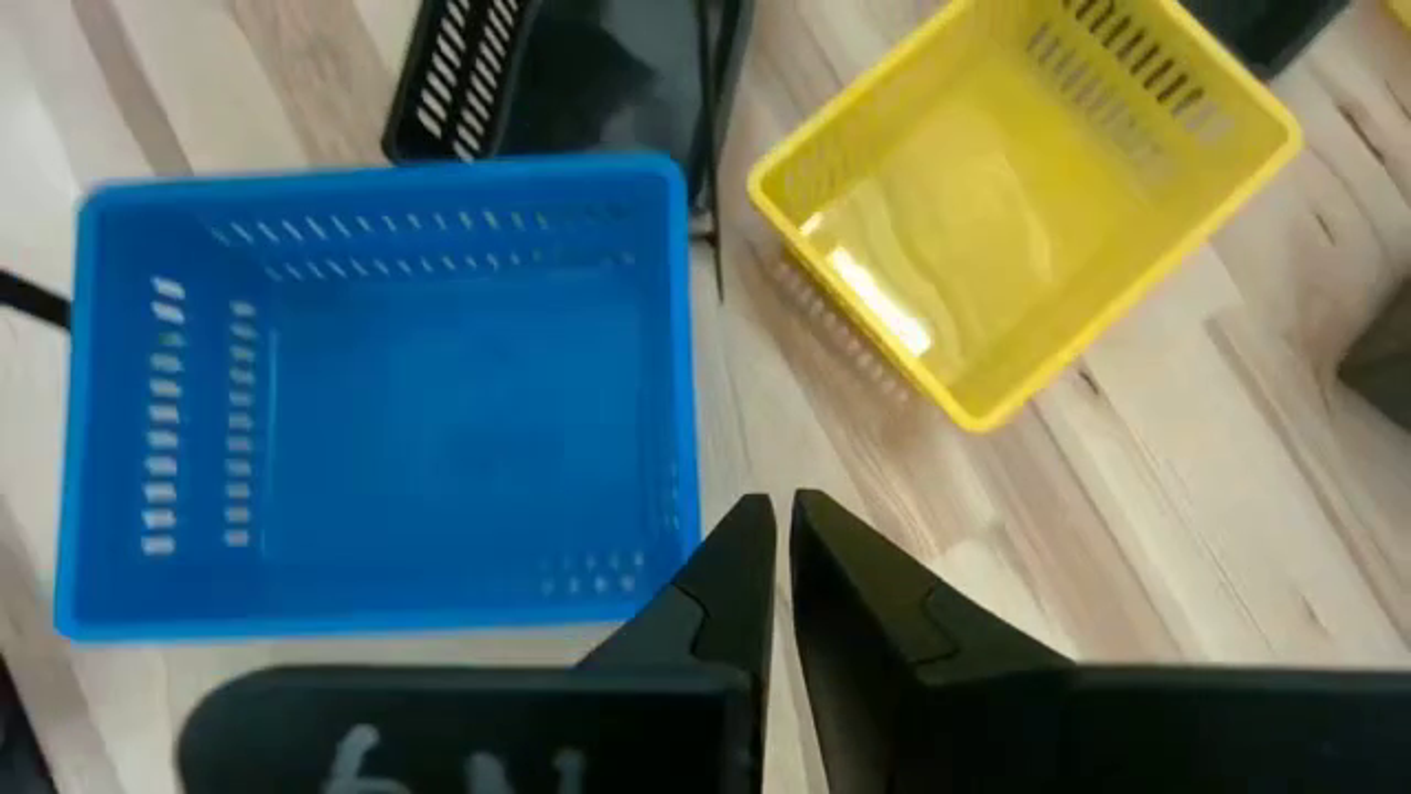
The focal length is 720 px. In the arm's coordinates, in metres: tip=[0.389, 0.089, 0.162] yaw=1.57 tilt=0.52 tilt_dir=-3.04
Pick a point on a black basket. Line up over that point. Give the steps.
Black basket: pixel (1251, 36)
Where the gripper would land: (764, 518)
Error right in the image ≈ 0.200 m
Error up in the image ≈ 0.193 m
Image right, in the arm's axes = (cos(yaw), sin(yaw)) = (cos(1.57), sin(1.57)) = (0.001, 1.000)
Image up, in the arm's axes = (-sin(yaw), cos(yaw)) = (-1.000, 0.001)
Move = error right × image right + error up × image up = 0.200 × (0.001, 1.000) + 0.193 × (-1.000, 0.001) = (-0.193, 0.200) m
Goal = tip + move = (0.389, 0.089) + (-0.193, 0.200) = (0.196, 0.289) m
Distance to move = √((-0.193)² + 0.200²) = 0.278 m
Lined up before the move (within 0.02 m)? 0.278 ≥ 0.02, so no
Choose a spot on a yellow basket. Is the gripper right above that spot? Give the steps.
Yellow basket: pixel (1041, 153)
Where the gripper would land: (764, 518)
Error right in the image ≈ 0.116 m
Error up in the image ≈ 0.147 m
Image right, in the arm's axes = (cos(yaw), sin(yaw)) = (cos(1.57), sin(1.57)) = (0.001, 1.000)
Image up, in the arm's axes = (-sin(yaw), cos(yaw)) = (-1.000, 0.001)
Move = error right × image right + error up × image up = 0.116 × (0.001, 1.000) + 0.147 × (-1.000, 0.001) = (-0.147, 0.116) m
Goal = tip + move = (0.389, 0.089) + (-0.147, 0.116) = (0.242, 0.205) m
Distance to move = √((-0.147)² + 0.116²) = 0.187 m
Lined up (within 0.02 m)? 0.187 ≥ 0.02, so no
